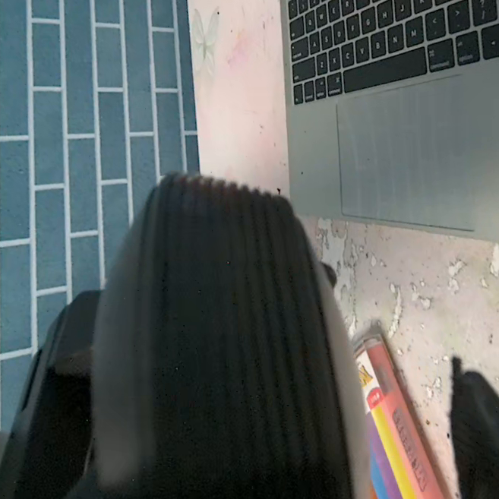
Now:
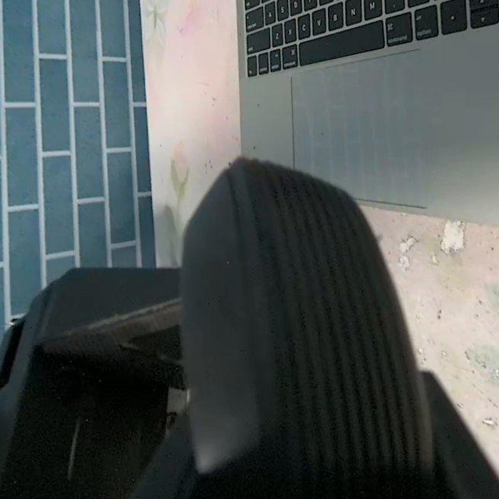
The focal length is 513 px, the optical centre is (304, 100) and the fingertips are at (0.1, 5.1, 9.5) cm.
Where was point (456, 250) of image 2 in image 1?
out of view
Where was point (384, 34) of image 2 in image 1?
[426, 60]
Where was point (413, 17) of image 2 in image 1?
[454, 43]
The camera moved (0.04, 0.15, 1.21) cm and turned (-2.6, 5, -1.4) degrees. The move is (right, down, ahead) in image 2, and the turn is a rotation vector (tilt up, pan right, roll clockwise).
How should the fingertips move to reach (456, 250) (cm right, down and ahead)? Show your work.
Same point in image 1: out of view, so can't triangulate
Depth ≈ 28.7 cm
Right of the camera ≈ 8.4 cm
Down from the camera ≈ 7.8 cm
From the fingertips = (right, down, depth) - fingertips = (8.4, 7.8, 28.7) - (0.1, 5.1, 9.5) = (8.3, 2.7, 19.2) cm
Between the fingers? no
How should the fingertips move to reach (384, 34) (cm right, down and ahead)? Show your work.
Same point in image 1: (426, 60)
Lens distortion: small
With the camera's turn undone = (426, 60) rotated by (2.6, -5, 1.4) degrees = (381, 40)
Shift in y = 40 - 34 = 6 px, too small to triangulate
Depth ≈ 32.0 cm
Right of the camera ≈ 5.0 cm
Down from the camera ≈ -3.9 cm
From the fingertips = (right, down, depth) - fingertips = (5.0, -3.9, 32.0) - (0.1, 5.1, 9.5) = (4.9, -9.0, 22.5) cm
Between the fingers? no
